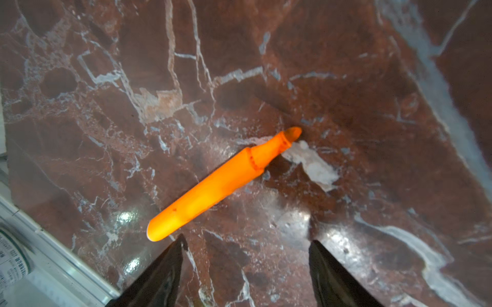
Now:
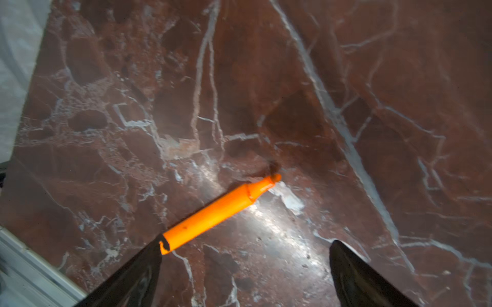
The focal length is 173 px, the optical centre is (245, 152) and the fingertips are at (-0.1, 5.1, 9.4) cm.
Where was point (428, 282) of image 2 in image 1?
out of view
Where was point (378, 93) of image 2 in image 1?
out of view
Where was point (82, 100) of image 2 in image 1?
[46, 56]
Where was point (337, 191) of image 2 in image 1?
[398, 150]
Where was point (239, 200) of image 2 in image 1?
[240, 172]
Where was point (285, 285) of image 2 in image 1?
[312, 286]
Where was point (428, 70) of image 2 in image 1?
out of view
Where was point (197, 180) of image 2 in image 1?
[186, 147]
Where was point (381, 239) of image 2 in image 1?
[478, 228]
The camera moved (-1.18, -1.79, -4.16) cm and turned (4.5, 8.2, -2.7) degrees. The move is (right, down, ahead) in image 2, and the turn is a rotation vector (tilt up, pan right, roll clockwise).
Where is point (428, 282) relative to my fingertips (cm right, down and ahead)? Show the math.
Match in image 1: out of view, so can't triangulate
Depth by eye: about 13.0 cm
Right of the camera: about 13.9 cm
Down from the camera: about 9.1 cm
From the fingertips = (right, down, depth) - fingertips = (13.9, 9.1, 13.0) - (-0.1, 5.1, 9.4) = (14.0, 4.0, 3.6) cm
Would the fingertips close on that exact spot? no
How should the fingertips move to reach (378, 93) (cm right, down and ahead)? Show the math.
Match in image 1: out of view, so can't triangulate
Depth by eye: about 10.8 cm
Right of the camera: about 8.4 cm
Down from the camera: about -3.5 cm
From the fingertips = (right, down, depth) - fingertips = (8.4, -3.5, 10.8) - (-0.1, 5.1, 9.4) = (8.5, -8.6, 1.4) cm
Would the fingertips close on that exact spot? no
